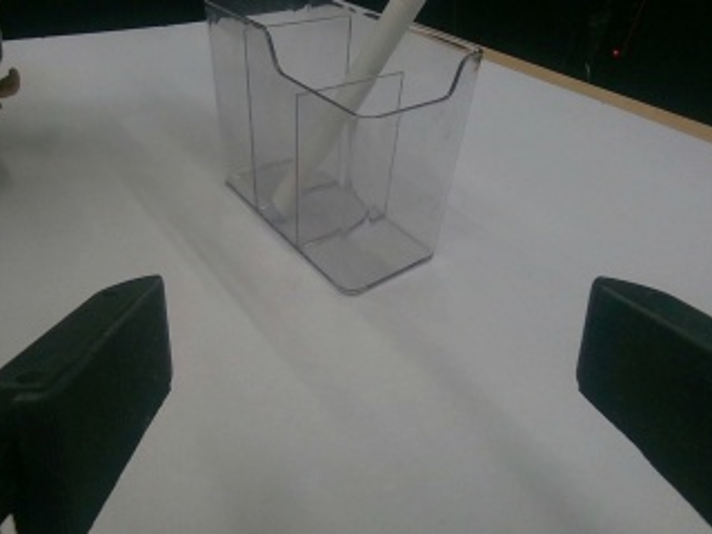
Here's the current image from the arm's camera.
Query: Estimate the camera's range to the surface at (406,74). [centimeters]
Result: Roughly 22.4 centimeters
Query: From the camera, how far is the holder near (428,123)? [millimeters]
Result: Roughly 189 millimeters
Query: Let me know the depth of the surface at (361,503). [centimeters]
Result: Roughly 15.1 centimeters
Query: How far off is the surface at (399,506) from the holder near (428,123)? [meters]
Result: Roughly 0.136 meters
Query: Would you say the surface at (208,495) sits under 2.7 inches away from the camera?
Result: No
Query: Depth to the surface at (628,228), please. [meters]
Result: Roughly 0.292 meters
